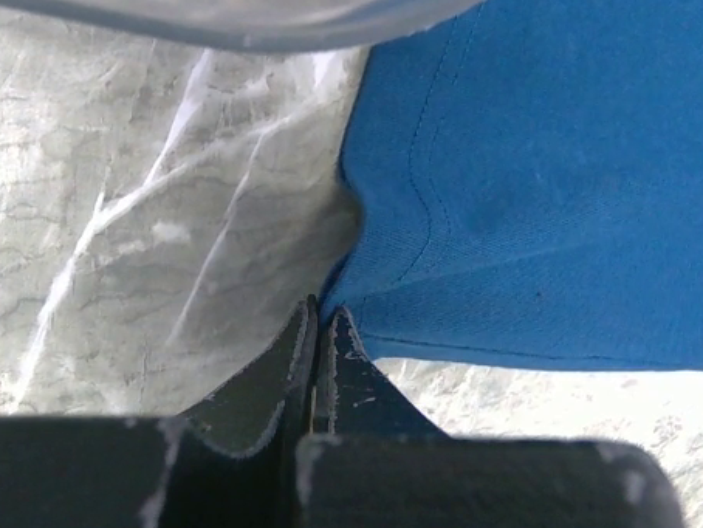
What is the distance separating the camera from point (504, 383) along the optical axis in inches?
8.65

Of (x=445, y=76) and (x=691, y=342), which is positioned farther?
(x=691, y=342)

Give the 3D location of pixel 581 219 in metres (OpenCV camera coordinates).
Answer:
(0.075, -0.015, 0.197)

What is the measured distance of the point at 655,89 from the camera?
0.191 metres

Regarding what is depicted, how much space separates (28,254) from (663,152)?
0.636ft

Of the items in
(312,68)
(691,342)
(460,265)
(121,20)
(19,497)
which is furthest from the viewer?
(691,342)

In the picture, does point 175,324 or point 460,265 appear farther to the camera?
point 460,265

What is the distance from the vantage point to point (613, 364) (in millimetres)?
237

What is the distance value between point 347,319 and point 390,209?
0.152 feet

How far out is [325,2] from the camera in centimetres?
13.9

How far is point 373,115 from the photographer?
0.156m

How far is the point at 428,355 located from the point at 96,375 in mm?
98

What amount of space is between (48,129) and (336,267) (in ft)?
0.259

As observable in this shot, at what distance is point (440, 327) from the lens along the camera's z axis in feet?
0.624

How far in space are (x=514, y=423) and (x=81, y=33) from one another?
0.636 feet

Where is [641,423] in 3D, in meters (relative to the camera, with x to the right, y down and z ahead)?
(0.130, 0.071, 0.271)

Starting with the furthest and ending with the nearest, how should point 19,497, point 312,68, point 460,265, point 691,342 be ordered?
1. point 691,342
2. point 460,265
3. point 312,68
4. point 19,497

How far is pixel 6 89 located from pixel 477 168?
0.394ft

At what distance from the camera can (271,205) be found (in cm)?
15.3

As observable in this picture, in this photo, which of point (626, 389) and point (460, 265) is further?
point (626, 389)

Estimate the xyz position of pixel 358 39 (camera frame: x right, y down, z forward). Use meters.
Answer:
(0.002, -0.055, 0.146)

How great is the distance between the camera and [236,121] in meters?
0.141

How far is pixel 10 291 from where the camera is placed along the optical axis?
0.135m
